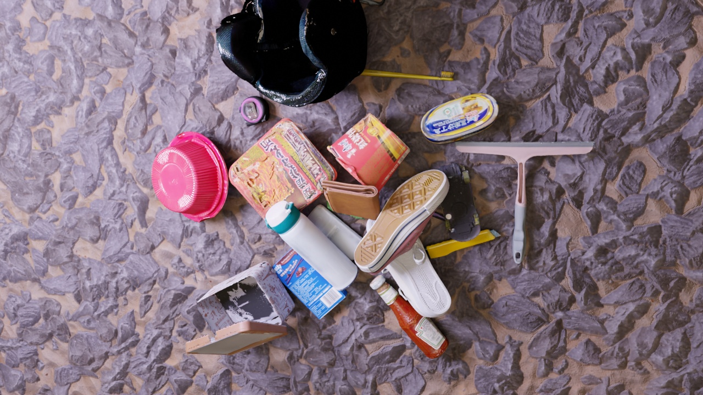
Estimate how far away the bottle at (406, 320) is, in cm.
105.9
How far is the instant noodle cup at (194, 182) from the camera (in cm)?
104.9
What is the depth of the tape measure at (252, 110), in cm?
103.4
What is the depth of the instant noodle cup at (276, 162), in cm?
103.1
